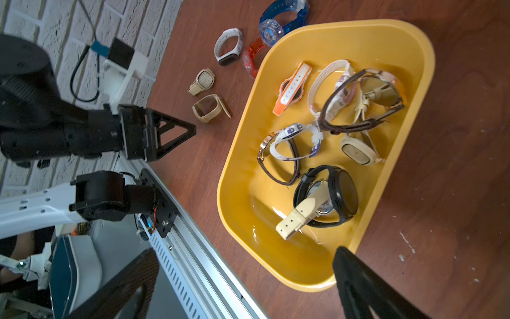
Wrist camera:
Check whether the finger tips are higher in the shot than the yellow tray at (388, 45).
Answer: No.
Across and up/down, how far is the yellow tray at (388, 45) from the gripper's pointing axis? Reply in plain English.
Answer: Aligning the claw with the yellow tray at (388, 45) in the end effector's frame takes 5.1 inches right and 3.9 inches up.
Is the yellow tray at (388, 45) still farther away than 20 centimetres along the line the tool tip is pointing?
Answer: No.
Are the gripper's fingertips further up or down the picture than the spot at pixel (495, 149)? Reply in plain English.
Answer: The gripper's fingertips are further down in the picture.
